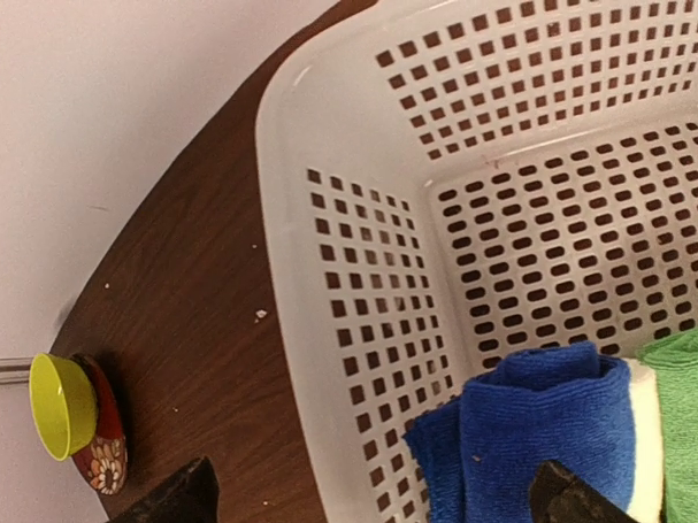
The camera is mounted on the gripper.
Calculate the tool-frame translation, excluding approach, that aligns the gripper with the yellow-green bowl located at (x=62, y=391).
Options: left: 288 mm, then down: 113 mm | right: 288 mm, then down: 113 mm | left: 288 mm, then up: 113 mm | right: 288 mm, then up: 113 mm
left: 288 mm, then down: 113 mm
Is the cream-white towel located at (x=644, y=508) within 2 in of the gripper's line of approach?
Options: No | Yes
No
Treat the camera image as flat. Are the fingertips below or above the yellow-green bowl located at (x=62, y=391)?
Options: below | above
below
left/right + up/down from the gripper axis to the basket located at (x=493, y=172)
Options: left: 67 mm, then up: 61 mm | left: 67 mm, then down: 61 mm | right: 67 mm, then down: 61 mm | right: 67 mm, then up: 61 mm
right: 67 mm, then up: 61 mm
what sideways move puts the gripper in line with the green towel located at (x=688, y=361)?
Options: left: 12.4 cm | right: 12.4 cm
right: 12.4 cm
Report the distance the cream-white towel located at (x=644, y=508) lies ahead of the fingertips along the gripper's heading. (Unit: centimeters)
0.7 cm
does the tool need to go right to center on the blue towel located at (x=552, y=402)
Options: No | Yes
Yes
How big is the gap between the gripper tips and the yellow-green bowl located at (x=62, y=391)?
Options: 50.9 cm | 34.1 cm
34.1 cm
